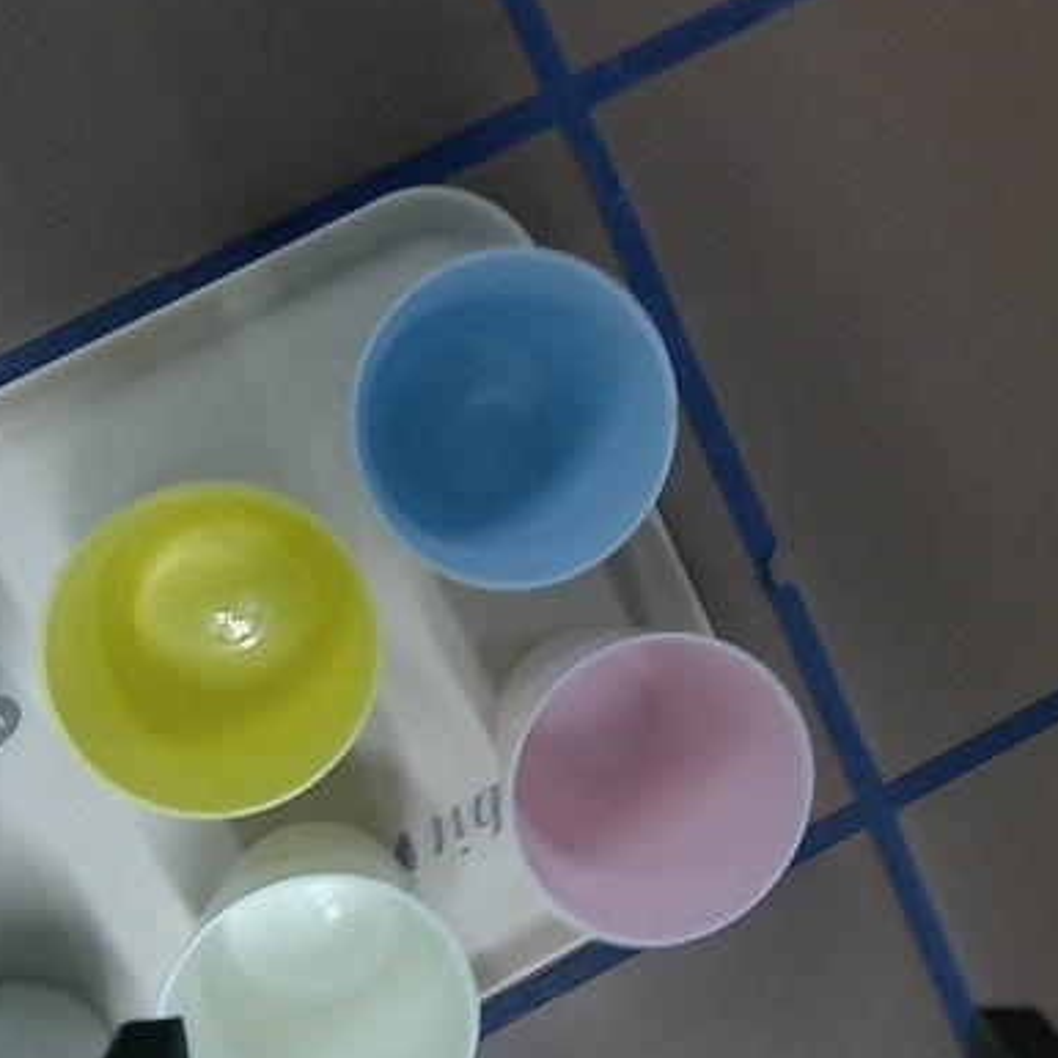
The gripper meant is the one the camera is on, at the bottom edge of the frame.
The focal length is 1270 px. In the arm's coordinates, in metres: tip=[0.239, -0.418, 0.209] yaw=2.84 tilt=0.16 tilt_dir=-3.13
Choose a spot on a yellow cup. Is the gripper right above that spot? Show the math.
Yellow cup: at (210, 633)
Going straight down, the gripper lands at: (405, 736)
Error right in the picture ≈ -0.055 m
Error up in the picture ≈ 0.034 m
Picture right, in the arm's axes = (cos(yaw), sin(yaw)) = (cos(2.84), sin(2.84)) = (-0.955, 0.297)
Picture up, in the arm's axes = (-sin(yaw), cos(yaw)) = (-0.297, -0.955)
Move = error right × picture right + error up × picture up = -0.055 × (-0.955, 0.297) + 0.034 × (-0.297, -0.955) = (0.042, -0.049) m
Goal = tip + move = (0.239, -0.418) + (0.042, -0.049) = (0.281, -0.467) m
Length of the move = √(0.042² + (-0.049)²) = 0.065 m
Lined up (within 0.02 m)? 0.065 ≥ 0.02, so no
